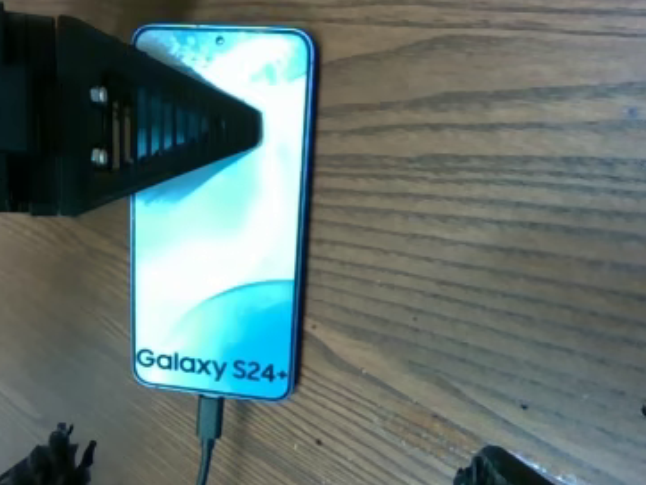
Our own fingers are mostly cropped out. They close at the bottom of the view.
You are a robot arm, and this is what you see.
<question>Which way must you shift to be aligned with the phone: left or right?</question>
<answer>left</answer>
